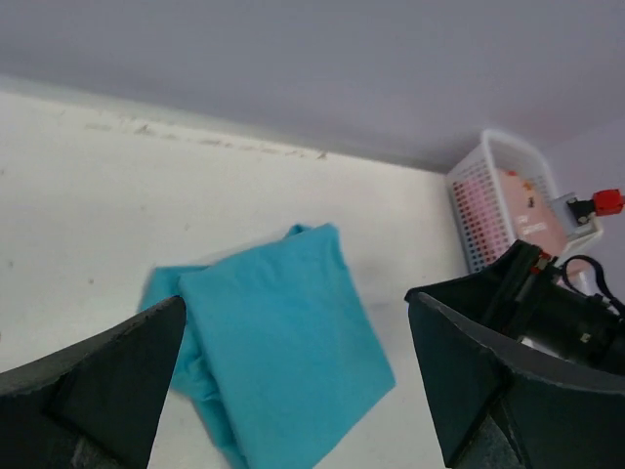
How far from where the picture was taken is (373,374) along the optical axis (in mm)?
421

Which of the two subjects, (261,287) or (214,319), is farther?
(261,287)

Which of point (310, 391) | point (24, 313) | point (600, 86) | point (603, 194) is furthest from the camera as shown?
point (600, 86)

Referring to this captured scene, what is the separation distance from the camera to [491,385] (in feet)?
0.27

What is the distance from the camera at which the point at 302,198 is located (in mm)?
479

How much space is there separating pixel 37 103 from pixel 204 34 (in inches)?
6.22

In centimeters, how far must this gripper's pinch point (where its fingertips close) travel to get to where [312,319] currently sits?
25.6

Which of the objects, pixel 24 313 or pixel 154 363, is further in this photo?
pixel 24 313

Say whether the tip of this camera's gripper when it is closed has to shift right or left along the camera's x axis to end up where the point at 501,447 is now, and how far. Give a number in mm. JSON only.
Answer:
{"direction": "right", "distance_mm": 47}

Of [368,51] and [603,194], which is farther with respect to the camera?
[368,51]

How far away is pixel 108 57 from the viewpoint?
337mm

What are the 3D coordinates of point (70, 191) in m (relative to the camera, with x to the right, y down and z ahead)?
(-0.214, -0.039, 0.324)

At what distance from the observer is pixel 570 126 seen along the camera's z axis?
680mm

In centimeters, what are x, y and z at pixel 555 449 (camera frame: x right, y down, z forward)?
(3.9, 3.5, 6.2)

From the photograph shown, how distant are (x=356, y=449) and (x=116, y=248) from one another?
328 mm

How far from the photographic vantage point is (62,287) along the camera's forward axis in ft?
0.98

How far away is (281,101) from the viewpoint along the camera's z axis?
449 millimetres

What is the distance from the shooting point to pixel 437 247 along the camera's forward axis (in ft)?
2.06

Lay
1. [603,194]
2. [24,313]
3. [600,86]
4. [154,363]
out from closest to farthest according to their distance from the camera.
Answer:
[154,363], [24,313], [603,194], [600,86]

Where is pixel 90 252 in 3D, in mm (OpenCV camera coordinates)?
(-193, 13, 319)

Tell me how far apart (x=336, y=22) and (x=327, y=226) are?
0.20 m

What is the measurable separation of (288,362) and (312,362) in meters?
0.03

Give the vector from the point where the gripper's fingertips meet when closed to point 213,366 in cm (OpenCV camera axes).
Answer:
(-8.2, 8.5, 17.4)

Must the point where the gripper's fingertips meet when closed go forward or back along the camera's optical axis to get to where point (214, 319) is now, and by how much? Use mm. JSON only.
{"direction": "forward", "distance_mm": 190}

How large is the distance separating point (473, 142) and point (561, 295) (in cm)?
42.3

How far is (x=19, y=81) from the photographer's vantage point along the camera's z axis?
1.093 ft

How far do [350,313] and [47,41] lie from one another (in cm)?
37.6
